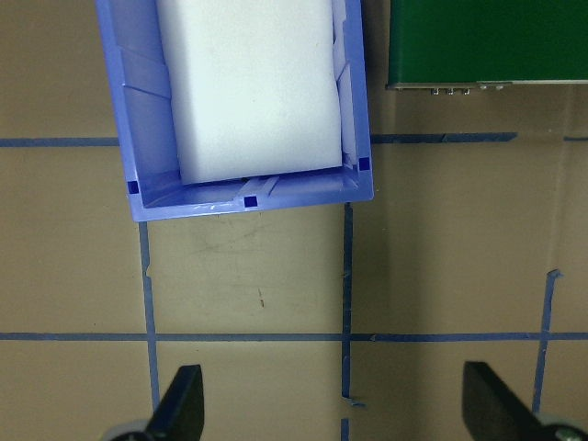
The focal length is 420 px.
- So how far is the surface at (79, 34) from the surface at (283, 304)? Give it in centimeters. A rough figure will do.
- 38 cm
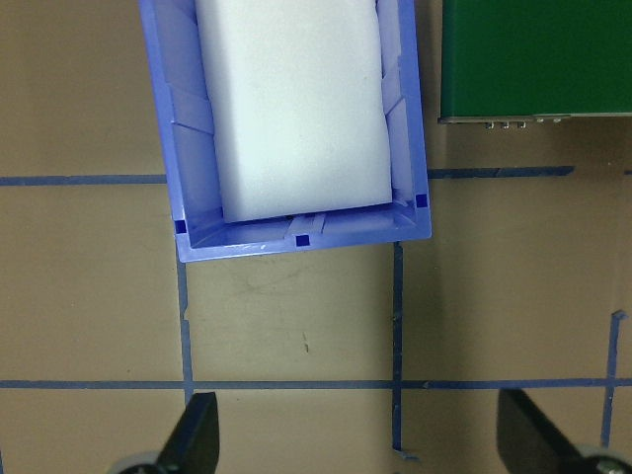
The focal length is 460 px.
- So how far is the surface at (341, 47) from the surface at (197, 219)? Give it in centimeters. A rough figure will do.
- 21 cm
